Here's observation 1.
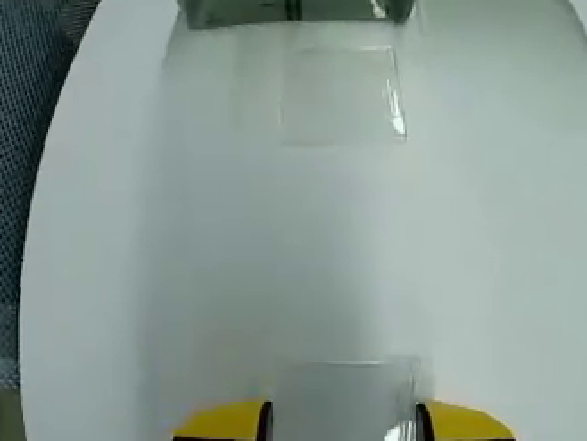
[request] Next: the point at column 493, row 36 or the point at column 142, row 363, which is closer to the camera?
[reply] The point at column 142, row 363.
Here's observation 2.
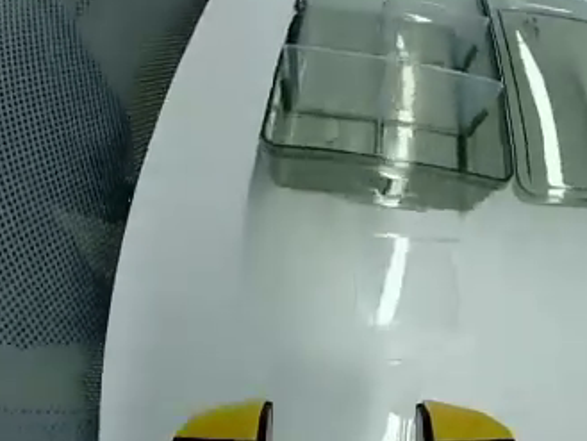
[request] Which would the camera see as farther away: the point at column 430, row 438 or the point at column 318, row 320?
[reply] The point at column 318, row 320.
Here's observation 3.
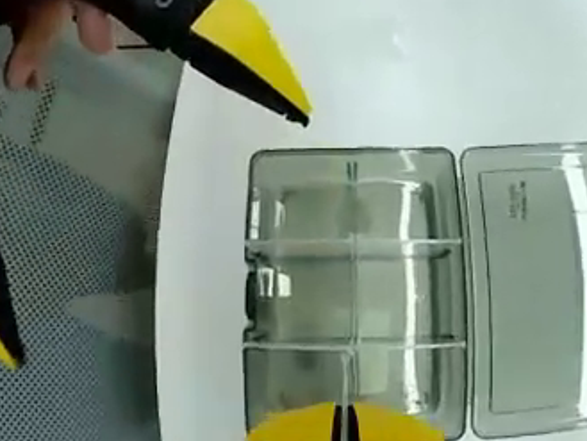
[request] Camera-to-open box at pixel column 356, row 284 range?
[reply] 232 millimetres.
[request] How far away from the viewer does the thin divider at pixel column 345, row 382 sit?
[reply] 217 millimetres.
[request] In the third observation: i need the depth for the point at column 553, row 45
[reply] 256 millimetres.
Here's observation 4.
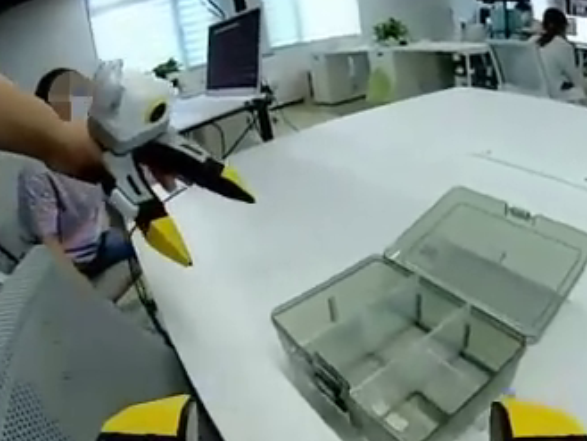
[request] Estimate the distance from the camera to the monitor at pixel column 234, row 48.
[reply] 978 millimetres.
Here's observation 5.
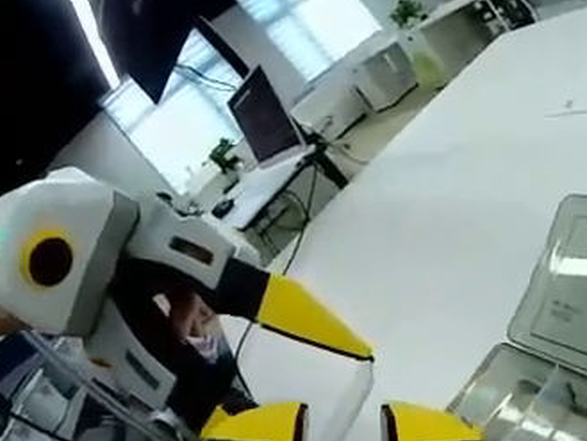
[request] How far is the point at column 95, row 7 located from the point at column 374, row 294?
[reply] 2811 millimetres.
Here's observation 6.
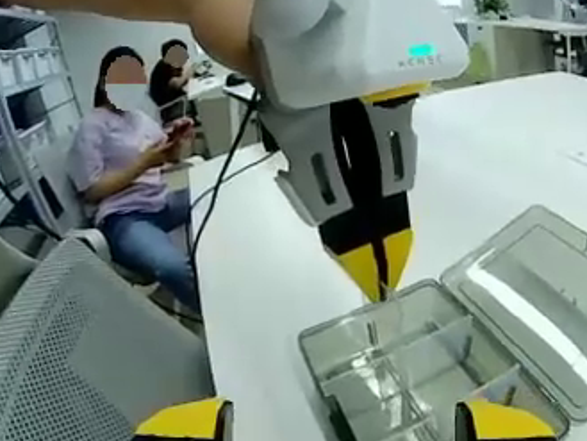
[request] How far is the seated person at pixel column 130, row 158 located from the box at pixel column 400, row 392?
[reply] 1310 millimetres.
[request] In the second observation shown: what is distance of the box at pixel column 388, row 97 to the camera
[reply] 195 millimetres.
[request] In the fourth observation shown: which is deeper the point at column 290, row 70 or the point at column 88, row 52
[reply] The point at column 290, row 70.
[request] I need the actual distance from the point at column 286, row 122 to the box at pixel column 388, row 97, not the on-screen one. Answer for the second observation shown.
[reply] 60 millimetres.
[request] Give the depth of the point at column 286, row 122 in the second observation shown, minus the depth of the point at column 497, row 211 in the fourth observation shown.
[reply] -107 millimetres.
